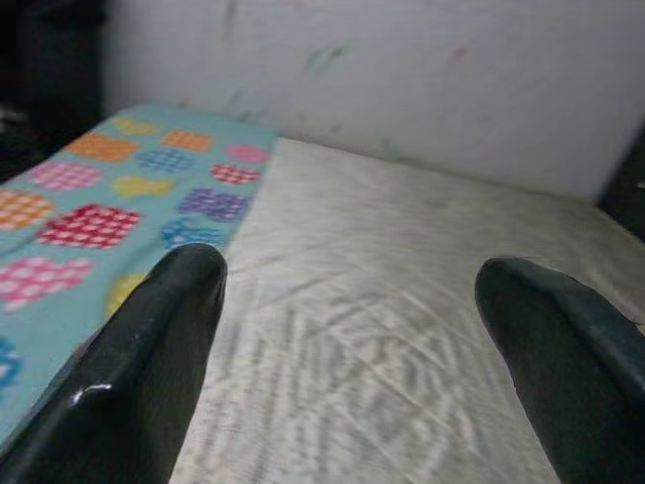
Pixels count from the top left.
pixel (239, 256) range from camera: 793 millimeters.
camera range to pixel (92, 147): 1016 millimeters.
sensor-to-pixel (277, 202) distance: 1020 millimeters.
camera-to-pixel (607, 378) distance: 61 millimeters.
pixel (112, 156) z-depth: 1004 millimeters.
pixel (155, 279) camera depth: 80 millimeters.
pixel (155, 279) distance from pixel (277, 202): 950 millimeters.
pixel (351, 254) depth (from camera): 883 millimeters.
